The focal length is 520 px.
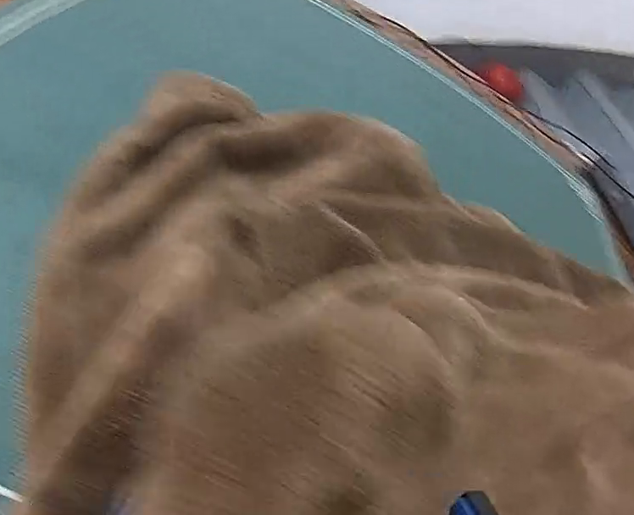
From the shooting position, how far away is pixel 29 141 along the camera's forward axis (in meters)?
0.255

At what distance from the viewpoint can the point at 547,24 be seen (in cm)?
179.5

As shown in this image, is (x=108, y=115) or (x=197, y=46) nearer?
(x=108, y=115)

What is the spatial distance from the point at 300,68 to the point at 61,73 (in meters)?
0.230

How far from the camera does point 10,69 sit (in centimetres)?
29.3

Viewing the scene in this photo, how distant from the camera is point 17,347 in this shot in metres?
0.177

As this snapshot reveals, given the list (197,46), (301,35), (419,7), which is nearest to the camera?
(197,46)

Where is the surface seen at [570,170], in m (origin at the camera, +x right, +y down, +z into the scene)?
(0.389, -0.149, 0.736)

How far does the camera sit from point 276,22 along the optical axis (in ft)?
1.774

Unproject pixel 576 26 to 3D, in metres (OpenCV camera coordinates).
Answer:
(1.032, -0.982, 1.782)

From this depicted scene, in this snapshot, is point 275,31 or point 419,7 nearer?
point 275,31

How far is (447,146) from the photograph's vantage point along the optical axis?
0.512 m

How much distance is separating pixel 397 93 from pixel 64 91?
1.165 feet

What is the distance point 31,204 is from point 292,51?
1.126 feet

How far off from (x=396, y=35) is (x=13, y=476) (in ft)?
2.481

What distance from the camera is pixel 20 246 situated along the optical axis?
0.208 meters

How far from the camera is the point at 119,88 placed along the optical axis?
0.323 m

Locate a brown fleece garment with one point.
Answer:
(324,337)
